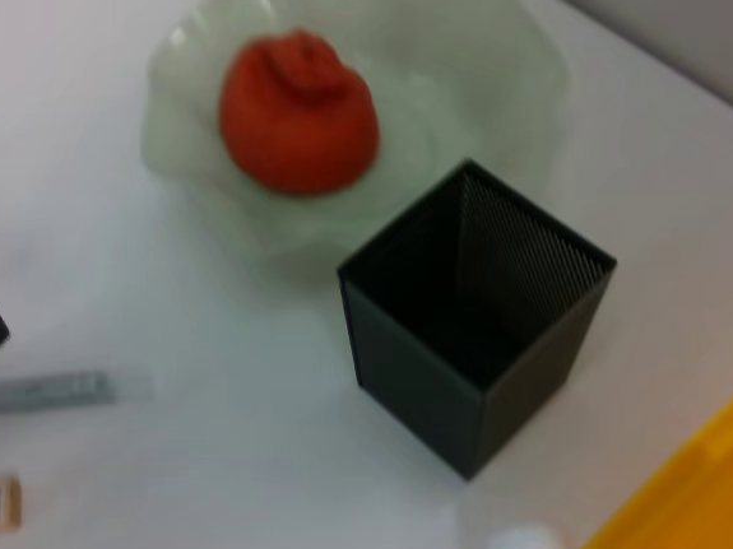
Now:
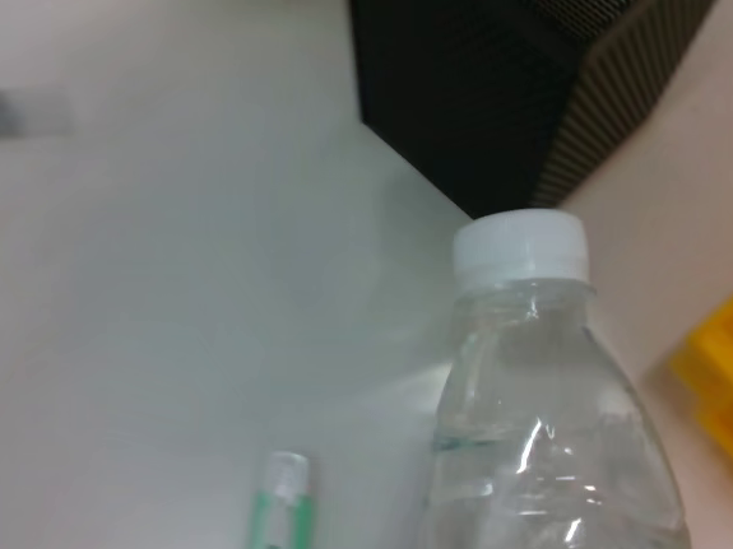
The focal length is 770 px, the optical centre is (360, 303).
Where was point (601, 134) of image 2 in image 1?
[521, 409]
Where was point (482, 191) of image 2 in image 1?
[444, 444]
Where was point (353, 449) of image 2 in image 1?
out of view
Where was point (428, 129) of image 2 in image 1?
[404, 403]
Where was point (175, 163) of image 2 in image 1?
[225, 420]
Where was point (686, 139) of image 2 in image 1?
[592, 397]
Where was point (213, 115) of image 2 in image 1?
[252, 383]
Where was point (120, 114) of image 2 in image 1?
[186, 383]
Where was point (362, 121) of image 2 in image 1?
[359, 387]
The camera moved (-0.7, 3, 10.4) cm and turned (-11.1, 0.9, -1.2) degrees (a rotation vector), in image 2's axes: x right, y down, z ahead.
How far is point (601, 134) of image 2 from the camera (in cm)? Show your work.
In image 1: (521, 409)
Lens distortion: small
Corrected for the turn = (521, 409) rotated by (11.1, -0.9, 1.2) degrees = (506, 262)
Shift in y = 262 - 134 = 128 px
Pixels from centre = 262 - 303 = -41 px
Depth = (focal length · move down - pixels from centre · move ahead) / shift = (770 · 3 - (-41) · 10.4) / 128 = (2310 - (-426.4)) / 128 = 2736.4 / 128 = 21.4 cm
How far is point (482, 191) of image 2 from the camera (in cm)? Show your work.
In image 1: (444, 444)
Lens distortion: small
Corrected for the turn = (444, 444) rotated by (11.1, -0.9, 1.2) degrees = (429, 295)
Shift in y = 295 - 191 = 104 px
Pixels from centre = 295 - 303 = -8 px
Depth = (focal length · move down - pixels from centre · move ahead) / shift = (770 · 3 - (-8) · 10.4) / 104 = (2310 - (-83.2)) / 104 = 2393.2 / 104 = 23.0 cm
